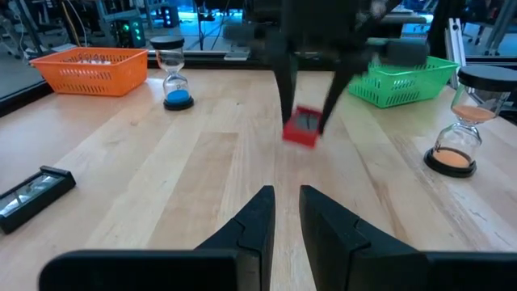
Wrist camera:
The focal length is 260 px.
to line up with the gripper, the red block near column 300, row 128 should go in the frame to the left.
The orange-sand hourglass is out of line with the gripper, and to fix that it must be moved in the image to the left.
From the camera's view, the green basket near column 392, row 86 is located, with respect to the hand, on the right.
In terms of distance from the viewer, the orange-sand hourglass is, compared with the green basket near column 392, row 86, closer.
